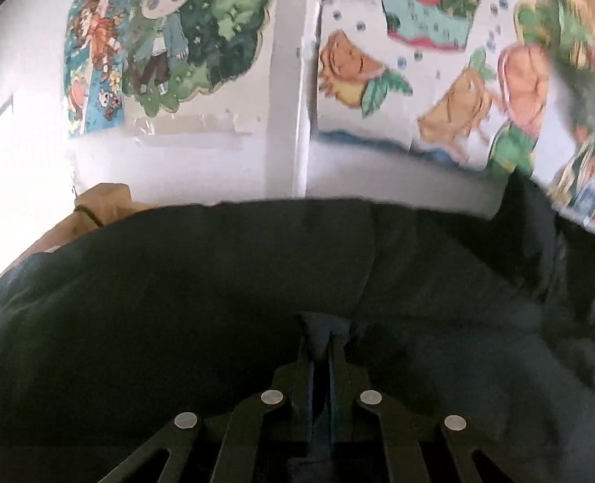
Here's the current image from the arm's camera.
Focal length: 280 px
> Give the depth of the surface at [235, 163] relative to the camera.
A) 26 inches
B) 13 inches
B)
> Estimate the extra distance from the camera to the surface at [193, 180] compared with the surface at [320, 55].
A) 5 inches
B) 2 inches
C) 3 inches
A)
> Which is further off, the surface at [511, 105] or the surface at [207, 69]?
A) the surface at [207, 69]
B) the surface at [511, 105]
A)
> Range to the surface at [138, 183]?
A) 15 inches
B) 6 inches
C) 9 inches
A)
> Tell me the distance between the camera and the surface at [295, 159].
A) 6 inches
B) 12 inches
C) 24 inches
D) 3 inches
B)
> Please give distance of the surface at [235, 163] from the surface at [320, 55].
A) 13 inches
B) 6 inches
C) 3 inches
B)
